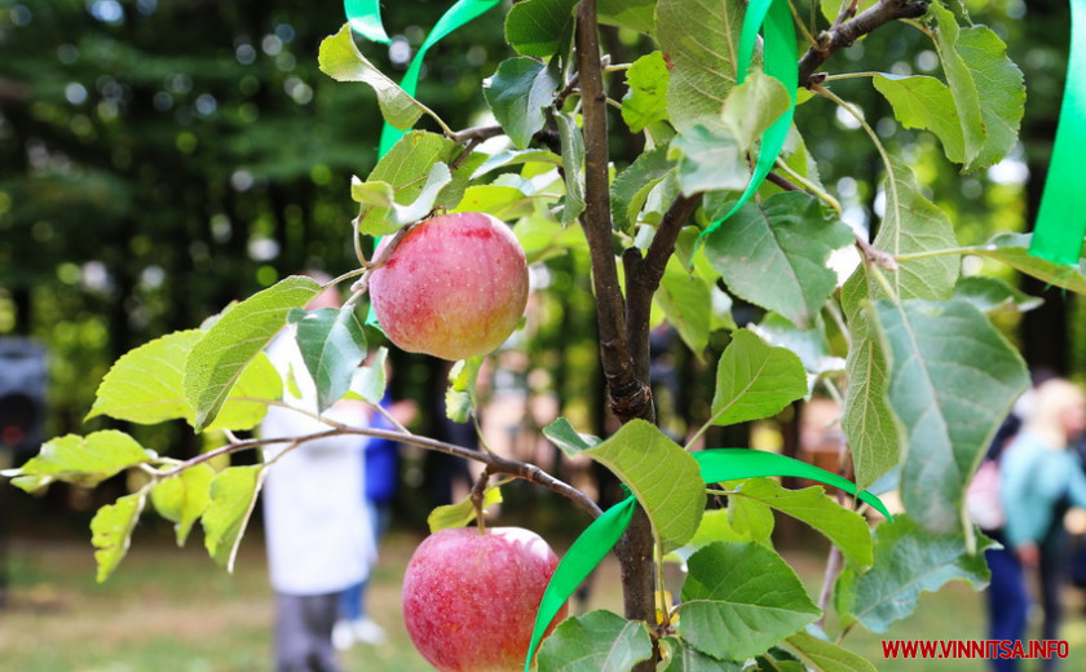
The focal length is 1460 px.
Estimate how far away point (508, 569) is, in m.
0.693
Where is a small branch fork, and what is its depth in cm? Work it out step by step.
Position in the image: (415, 441)
Endpoints: (159, 472), (601, 511)
Apparent span = √((601 − 159)² + (511 − 472)²) = 444 px
True span ≈ 21.7 cm
Depth = focal length × true span / apparent span = 1460 × 21.7 / 444 = 71.4 cm
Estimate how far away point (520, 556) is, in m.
0.699
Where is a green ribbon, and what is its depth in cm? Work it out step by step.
Position in the image: (775, 467)
Endpoints: (692, 454), (891, 516)
Apparent span = √((891 − 692)² + (516 − 454)²) = 208 px
True span ≈ 9.4 cm
Depth = focal length × true span / apparent span = 1460 × 9.4 / 208 = 66.0 cm
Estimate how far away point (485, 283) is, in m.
0.646
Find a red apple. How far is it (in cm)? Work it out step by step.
Position in the image: (451, 287)
Endpoints: (382, 325), (521, 248)
Apparent span = √((521 − 382)² + (325 − 248)²) = 159 px
True span ≈ 7.0 cm
Depth = focal length × true span / apparent span = 1460 × 7.0 / 159 = 64.3 cm
